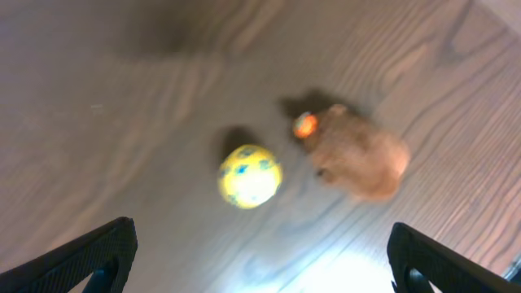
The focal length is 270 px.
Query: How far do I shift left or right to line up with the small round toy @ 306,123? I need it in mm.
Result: Estimate: 52 mm right.
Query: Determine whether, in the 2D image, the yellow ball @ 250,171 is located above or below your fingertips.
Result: The yellow ball @ 250,171 appears above the fingertips in the 2D image.
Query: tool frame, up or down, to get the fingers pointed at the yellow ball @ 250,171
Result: It's down.
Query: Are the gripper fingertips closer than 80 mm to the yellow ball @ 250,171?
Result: no
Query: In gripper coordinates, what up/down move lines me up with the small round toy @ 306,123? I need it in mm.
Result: It's 27 mm down.
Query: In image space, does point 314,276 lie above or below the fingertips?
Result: Point 314,276 appears below the fingertips in the picture.
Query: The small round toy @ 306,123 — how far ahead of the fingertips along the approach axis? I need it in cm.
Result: Around 20.3 cm to go.
